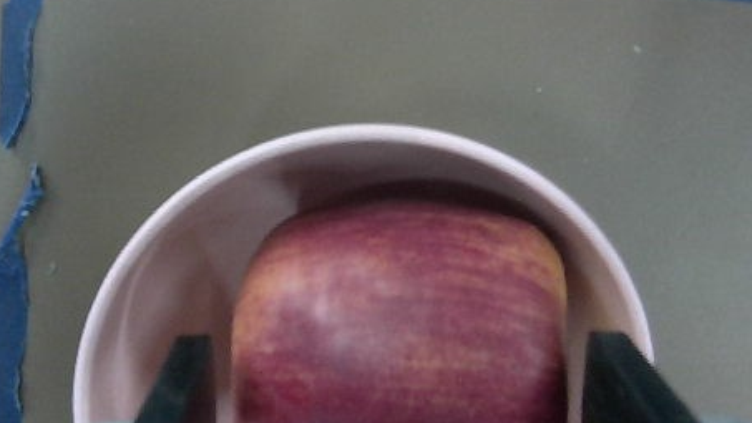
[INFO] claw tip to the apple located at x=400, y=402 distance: 0.02 m
